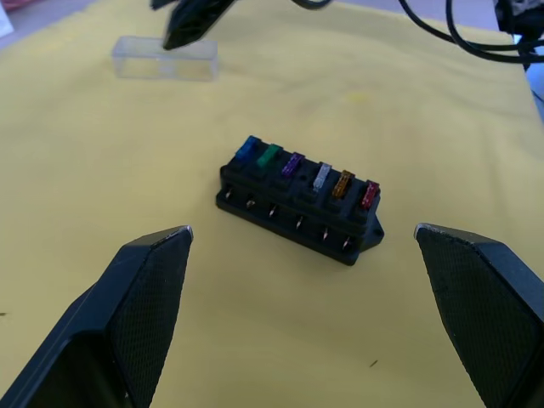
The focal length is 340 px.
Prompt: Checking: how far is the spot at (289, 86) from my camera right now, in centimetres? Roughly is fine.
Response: around 31 cm

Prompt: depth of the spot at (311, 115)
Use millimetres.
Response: around 287 mm

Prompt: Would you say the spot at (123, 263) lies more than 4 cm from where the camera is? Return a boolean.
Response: true

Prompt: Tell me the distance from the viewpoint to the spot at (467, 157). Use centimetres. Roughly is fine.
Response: around 26 cm

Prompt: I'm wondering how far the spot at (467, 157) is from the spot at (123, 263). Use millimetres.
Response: around 273 mm

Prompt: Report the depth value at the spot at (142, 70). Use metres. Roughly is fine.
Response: around 0.31 m

